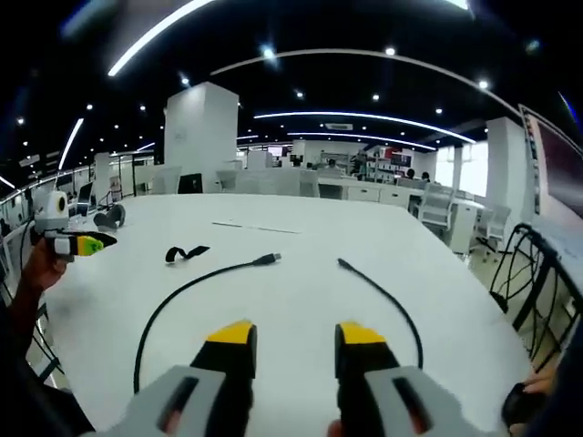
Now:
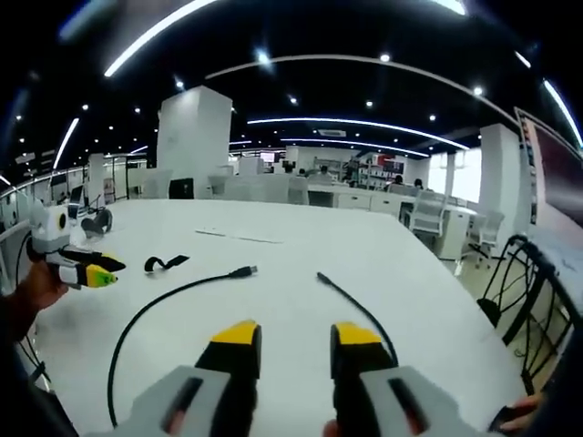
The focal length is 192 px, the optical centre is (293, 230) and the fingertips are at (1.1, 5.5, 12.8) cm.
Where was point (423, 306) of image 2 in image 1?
[436, 290]
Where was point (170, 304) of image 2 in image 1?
[196, 291]
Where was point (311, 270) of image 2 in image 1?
[331, 257]
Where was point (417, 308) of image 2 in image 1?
[432, 292]
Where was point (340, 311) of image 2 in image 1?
[360, 296]
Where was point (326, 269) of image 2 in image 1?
[345, 255]
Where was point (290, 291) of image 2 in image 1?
[313, 277]
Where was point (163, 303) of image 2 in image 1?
[188, 291]
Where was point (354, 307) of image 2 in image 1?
[377, 291]
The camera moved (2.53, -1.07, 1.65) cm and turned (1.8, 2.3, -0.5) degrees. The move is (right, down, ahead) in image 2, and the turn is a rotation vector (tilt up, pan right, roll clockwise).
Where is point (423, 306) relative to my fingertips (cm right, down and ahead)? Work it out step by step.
In image 1: (436, 290)
Lens distortion: too large to triangulate
Depth ~ 24.8 cm
Right of the camera ~ 21.6 cm
Down from the camera ~ 12.6 cm
From the fingertips = (right, down, depth) - fingertips = (21.6, 12.6, 24.8) - (1.1, 5.5, 12.8) = (20.5, 7.1, 12.0) cm
Would the fingertips close on that exact spot? no
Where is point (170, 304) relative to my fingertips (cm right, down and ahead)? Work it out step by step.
In image 1: (196, 291)
Lens distortion: too large to triangulate
Depth ~ 23.4 cm
Right of the camera ~ -18.7 cm
Down from the camera ~ 11.3 cm
From the fingertips = (right, down, depth) - fingertips = (-18.7, 11.3, 23.4) - (1.1, 5.5, 12.8) = (-19.8, 5.8, 10.6) cm
Would the fingertips close on that exact spot? no
